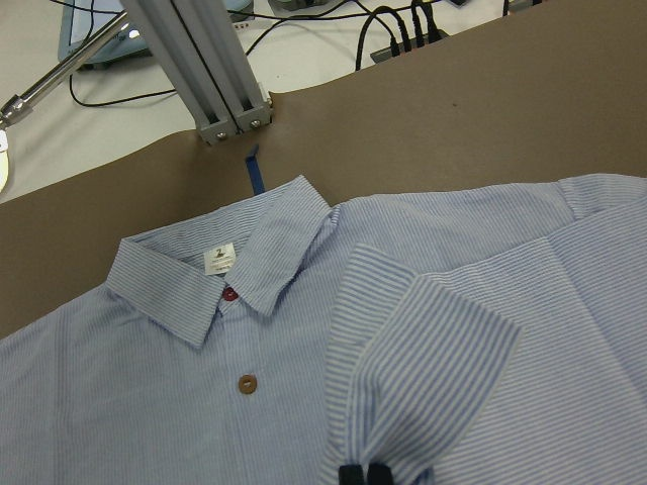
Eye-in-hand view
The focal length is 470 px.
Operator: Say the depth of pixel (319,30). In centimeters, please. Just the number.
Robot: 63
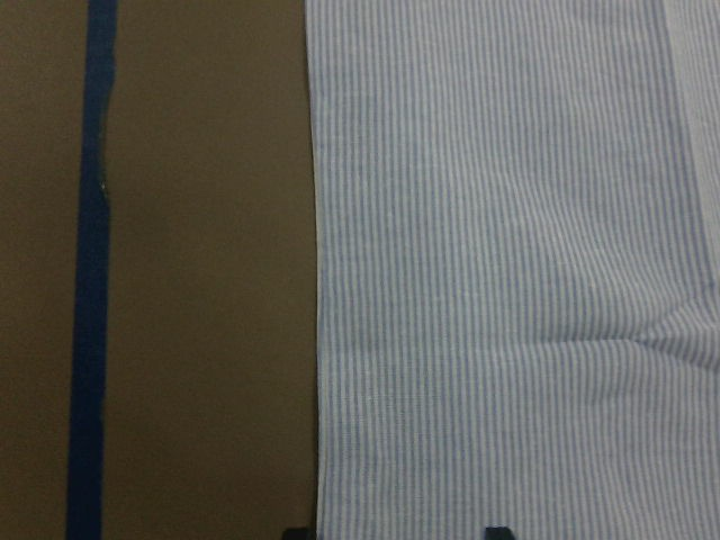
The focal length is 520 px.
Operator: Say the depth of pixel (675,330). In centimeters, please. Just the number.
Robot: 17
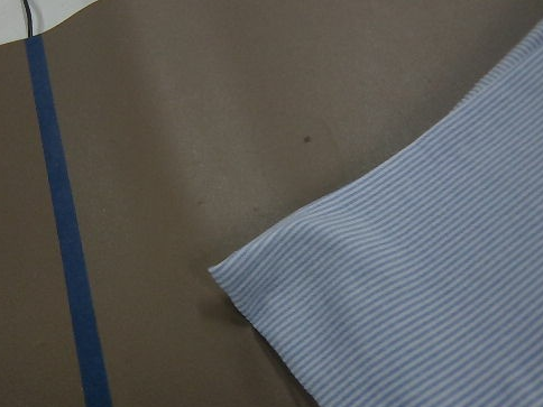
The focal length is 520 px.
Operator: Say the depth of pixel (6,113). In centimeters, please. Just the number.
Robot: 26
